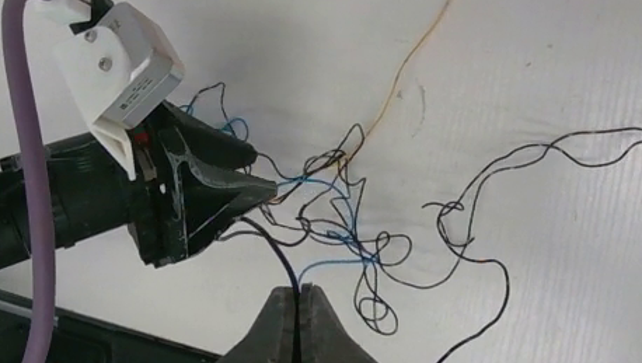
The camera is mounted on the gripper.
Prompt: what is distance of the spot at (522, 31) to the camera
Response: 40.4cm

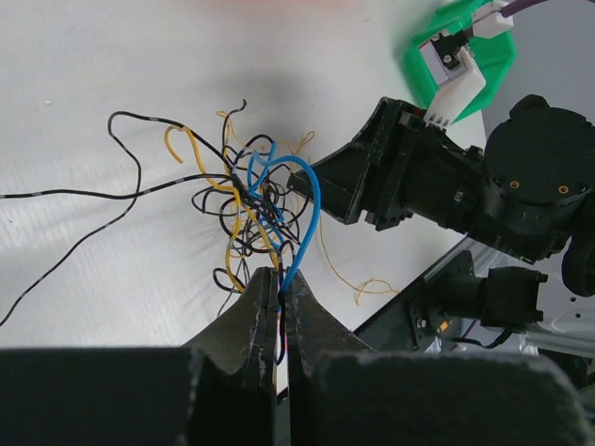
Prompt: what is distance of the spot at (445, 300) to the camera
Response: 60.2cm

